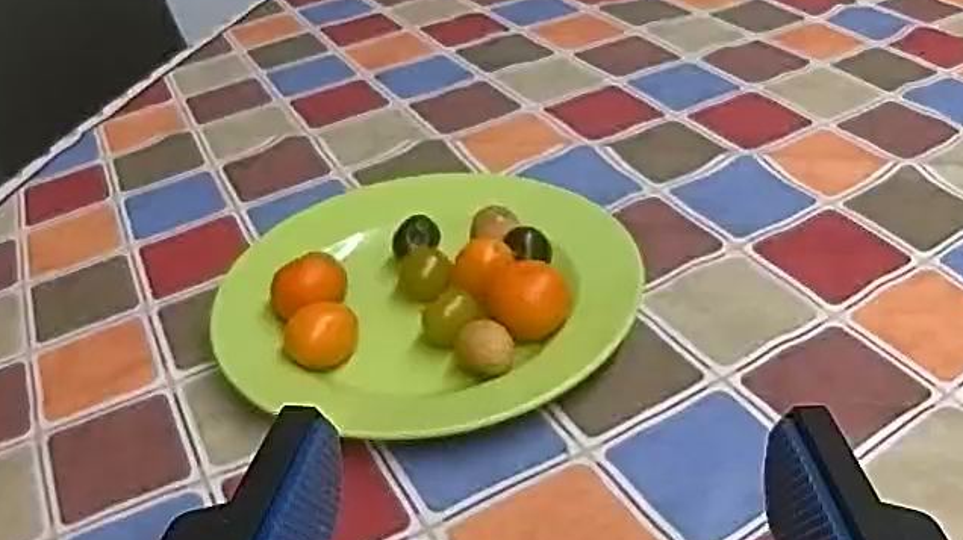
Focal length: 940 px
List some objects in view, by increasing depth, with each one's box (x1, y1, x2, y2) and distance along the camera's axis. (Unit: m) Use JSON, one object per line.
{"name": "green fruit", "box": [454, 318, 515, 378], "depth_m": 0.415}
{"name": "green plate", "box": [210, 174, 644, 442], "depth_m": 0.423}
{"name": "orange fruit", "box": [282, 299, 359, 372], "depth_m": 0.425}
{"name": "orange fruit", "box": [486, 260, 571, 343], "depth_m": 0.433}
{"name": "green fruit", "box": [421, 289, 483, 349], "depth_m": 0.434}
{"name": "orange fruit", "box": [270, 251, 347, 321], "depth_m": 0.453}
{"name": "green fruit", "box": [397, 247, 451, 303], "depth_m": 0.472}

